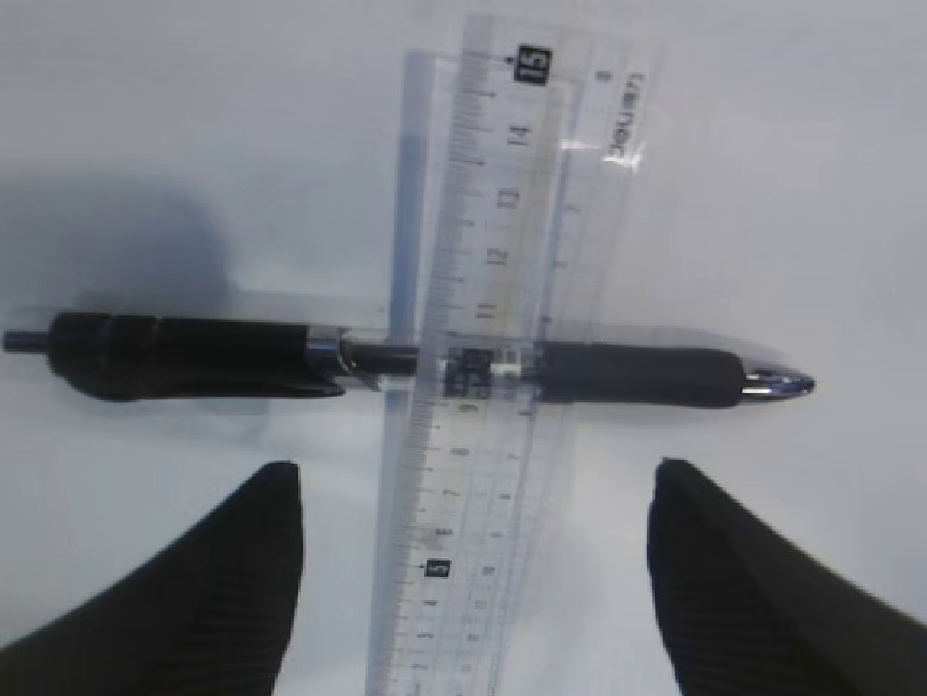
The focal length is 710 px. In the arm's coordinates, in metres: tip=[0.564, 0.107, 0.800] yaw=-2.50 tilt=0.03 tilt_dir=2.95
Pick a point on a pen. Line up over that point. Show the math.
Pen: at (113, 355)
Going straight down, the gripper lands at: (473, 445)
Error right in the picture ≈ -0.063 m
Error up in the picture ≈ 0.023 m
Picture right, in the arm's axes = (cos(yaw), sin(yaw)) = (cos(-2.50), sin(-2.50)) = (-0.801, -0.598)
Picture up, in the arm's axes = (-sin(yaw), cos(yaw)) = (0.598, -0.801)
Move = error right × picture right + error up × picture up = -0.063 × (-0.801, -0.598) + 0.023 × (0.598, -0.801) = (0.064, 0.019) m
New position = tip + move = (0.564, 0.107) + (0.064, 0.019) = (0.628, 0.126) m
Length of the move = √(0.064² + 0.019²) = 0.067 m
Lined up to begin with (within 0.02 m)? 0.067 ≥ 0.02, so no
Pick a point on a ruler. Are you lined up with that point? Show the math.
Ruler: at (542, 148)
Going straight down, the gripper lands at: (473, 445)
Error right in the picture ≈ 0.011 m
Error up in the picture ≈ 0.057 m
Picture right, in the arm's axes = (cos(yaw), sin(yaw)) = (cos(-2.50), sin(-2.50)) = (-0.801, -0.598)
Picture up, in the arm's axes = (-sin(yaw), cos(yaw)) = (0.598, -0.801)
Move = error right × picture right + error up × picture up = 0.011 × (-0.801, -0.598) + 0.057 × (0.598, -0.801) = (0.025, -0.052) m
New position = tip + move = (0.564, 0.107) + (0.025, -0.052) = (0.589, 0.055) m
Length of the move = √(0.025² + (-0.052)²) = 0.058 m
Lined up (within 0.02 m)? 0.058 ≥ 0.02, so no
